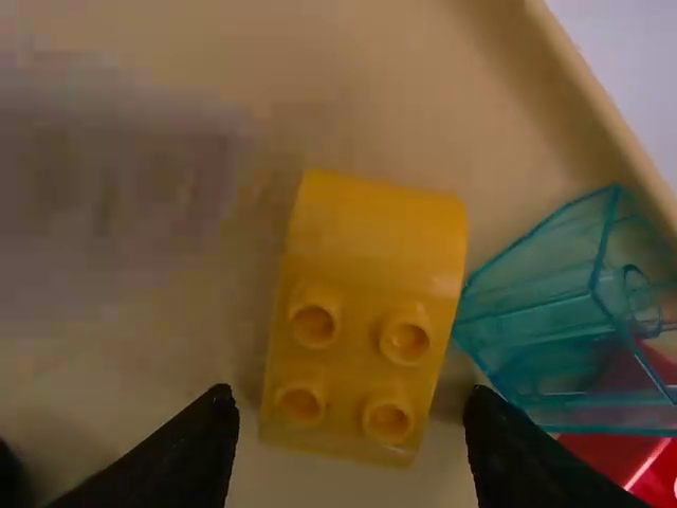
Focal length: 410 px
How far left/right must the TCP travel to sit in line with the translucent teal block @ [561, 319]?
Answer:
4.1 cm to the right
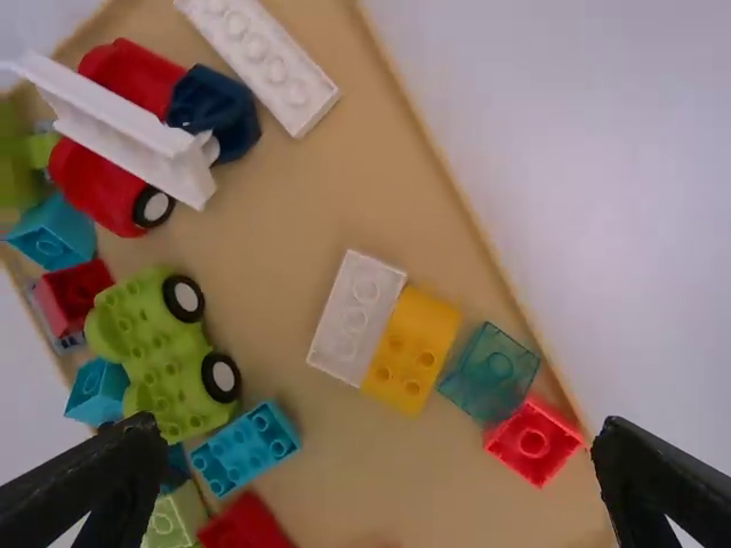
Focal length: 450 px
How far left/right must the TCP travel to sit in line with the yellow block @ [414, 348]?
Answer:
1.8 cm to the right
